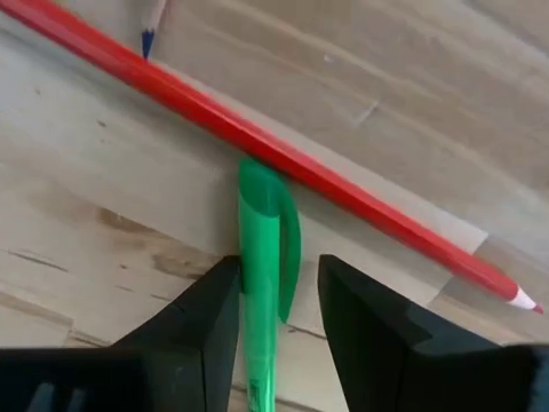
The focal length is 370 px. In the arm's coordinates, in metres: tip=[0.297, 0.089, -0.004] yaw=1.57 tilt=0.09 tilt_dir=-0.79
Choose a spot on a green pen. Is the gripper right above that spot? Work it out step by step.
Green pen: at (264, 275)
Spot straight below the gripper: (283, 265)
Gap right in the image ≈ -0.006 m
Gap up in the image ≈ -0.002 m
Image right, in the arm's axes = (cos(yaw), sin(yaw)) = (cos(1.57), sin(1.57)) = (0.001, 1.000)
Image up, in the arm's axes = (-sin(yaw), cos(yaw)) = (-1.000, 0.001)
Move = gap right × image right + gap up × image up = -0.006 × (0.001, 1.000) + (-0.002) × (-1.000, 0.001) = (0.002, -0.006) m
Target = tip + move = (0.297, 0.089) + (0.002, -0.006) = (0.299, 0.083) m
Distance to move = √(0.002² + (-0.006)²) = 0.006 m
Lined up (within 0.02 m)? 0.006 < 0.02, so yes
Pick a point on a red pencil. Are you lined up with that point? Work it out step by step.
Red pencil: at (253, 142)
Spot straight below the gripper: (283, 265)
Gap right in the image ≈ -0.010 m
Gap up in the image ≈ 0.037 m
Image right, in the arm's axes = (cos(yaw), sin(yaw)) = (cos(1.57), sin(1.57)) = (0.001, 1.000)
Image up, in the arm's axes = (-sin(yaw), cos(yaw)) = (-1.000, 0.001)
Move = gap right × image right + gap up × image up = -0.010 × (0.001, 1.000) + 0.037 × (-1.000, 0.001) = (-0.037, -0.010) m
Target = tip + move = (0.297, 0.089) + (-0.037, -0.010) = (0.260, 0.079) m
Distance to move = √((-0.037)² + (-0.010)²) = 0.038 m
Lined up (within 0.02 m)? 0.038 ≥ 0.02, so no
